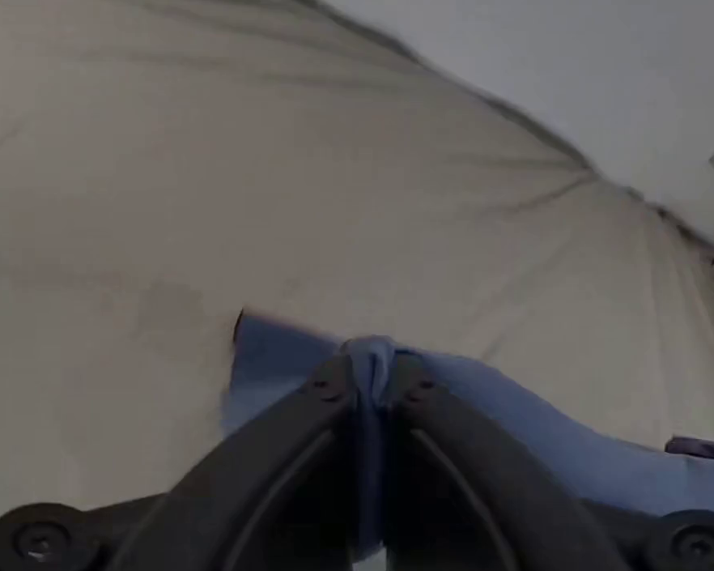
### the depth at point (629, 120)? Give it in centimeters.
About 93.1 cm.

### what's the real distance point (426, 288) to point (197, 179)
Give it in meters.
About 0.318 m.

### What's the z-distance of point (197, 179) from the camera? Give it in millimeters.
About 529 mm.

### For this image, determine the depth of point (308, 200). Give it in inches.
About 23.2 in.

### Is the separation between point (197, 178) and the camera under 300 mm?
Nope.

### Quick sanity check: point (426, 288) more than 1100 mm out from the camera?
Nope.

